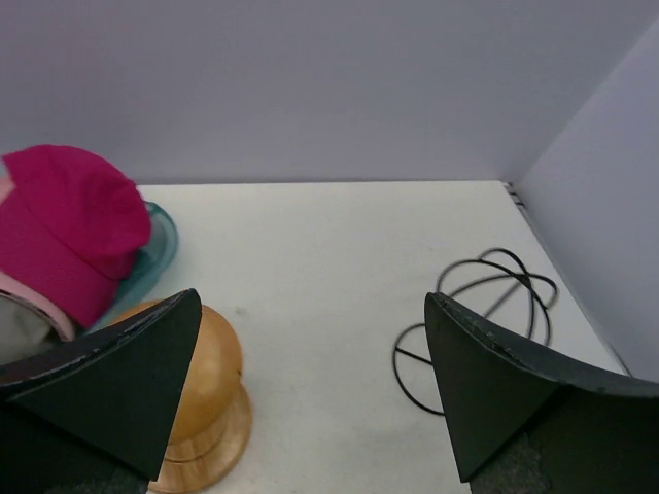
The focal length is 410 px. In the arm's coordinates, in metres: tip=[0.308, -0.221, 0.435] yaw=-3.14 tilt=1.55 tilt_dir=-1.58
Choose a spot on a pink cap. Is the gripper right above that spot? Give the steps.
Pink cap: pixel (74, 218)
Where the gripper would land: (238, 478)
Gap right in the image ~ -0.228 m
Gap up in the image ~ 0.225 m
Image right, in the arm's axes = (cos(yaw), sin(yaw)) = (cos(-3.14), sin(-3.14)) = (-1.000, -0.002)
Image up, in the arm's axes = (-sin(yaw), cos(yaw)) = (0.002, -1.000)
Move = gap right * image right + gap up * image up = -0.228 * (-1.000, -0.002) + 0.225 * (0.002, -1.000) = (0.228, -0.225) m
Target = tip + move = (0.308, -0.221) + (0.228, -0.225) = (0.536, -0.446) m
Distance to move = sqrt(0.228**2 + (-0.225)**2) = 0.320 m
Lined up (within 0.02 m)? 0.320 >= 0.02, so no
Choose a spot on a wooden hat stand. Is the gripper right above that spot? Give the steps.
Wooden hat stand: pixel (202, 448)
Where the gripper would land: (238, 478)
Gap right in the image ~ -0.047 m
Gap up in the image ~ 0.024 m
Image right, in the arm's axes = (cos(yaw), sin(yaw)) = (cos(-3.14), sin(-3.14)) = (-1.000, -0.002)
Image up, in the arm's axes = (-sin(yaw), cos(yaw)) = (0.002, -1.000)
Move = gap right * image right + gap up * image up = -0.047 * (-1.000, -0.002) + 0.024 * (0.002, -1.000) = (0.047, -0.024) m
Target = tip + move = (0.308, -0.221) + (0.047, -0.024) = (0.355, -0.245) m
Distance to move = sqrt(0.047**2 + (-0.024)**2) = 0.053 m
Lined up (within 0.02 m)? 0.053 >= 0.02, so no
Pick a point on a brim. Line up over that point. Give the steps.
Brim: pixel (35, 257)
Where the gripper would land: (238, 478)
Gap right in the image ~ -0.246 m
Gap up in the image ~ 0.168 m
Image right, in the arm's axes = (cos(yaw), sin(yaw)) = (cos(-3.14), sin(-3.14)) = (-1.000, -0.002)
Image up, in the arm's axes = (-sin(yaw), cos(yaw)) = (0.002, -1.000)
Move = gap right * image right + gap up * image up = -0.246 * (-1.000, -0.002) + 0.168 * (0.002, -1.000) = (0.246, -0.168) m
Target = tip + move = (0.308, -0.221) + (0.246, -0.168) = (0.554, -0.389) m
Distance to move = sqrt(0.246**2 + (-0.168)**2) = 0.298 m
Lined up before moving (within 0.02 m)? 0.298 >= 0.02, so no
